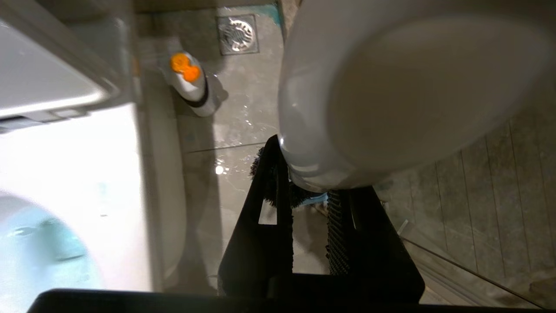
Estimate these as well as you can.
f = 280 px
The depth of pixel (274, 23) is 73.0 cm.
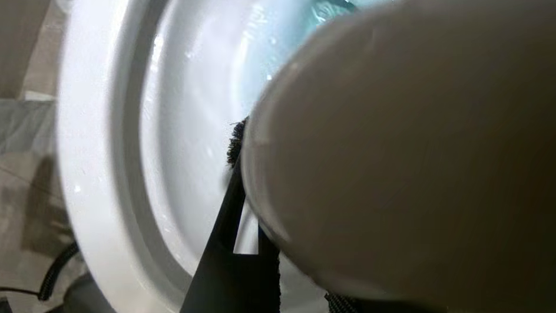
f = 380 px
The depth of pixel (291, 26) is 42.7 cm.
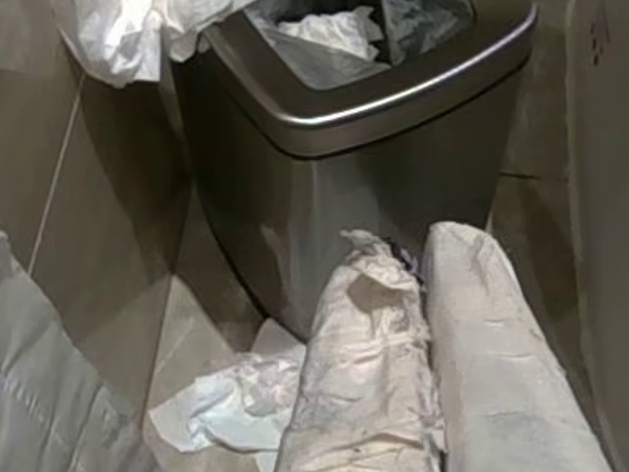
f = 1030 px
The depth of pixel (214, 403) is 76.4 cm.
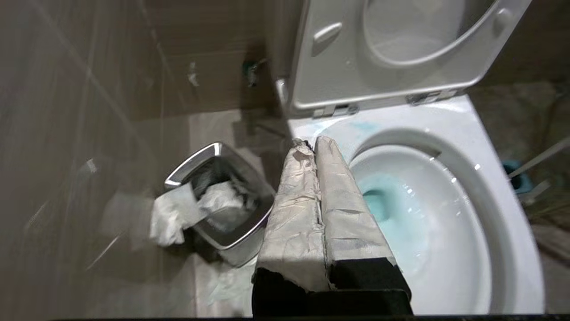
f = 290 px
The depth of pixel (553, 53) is 108.3 cm.
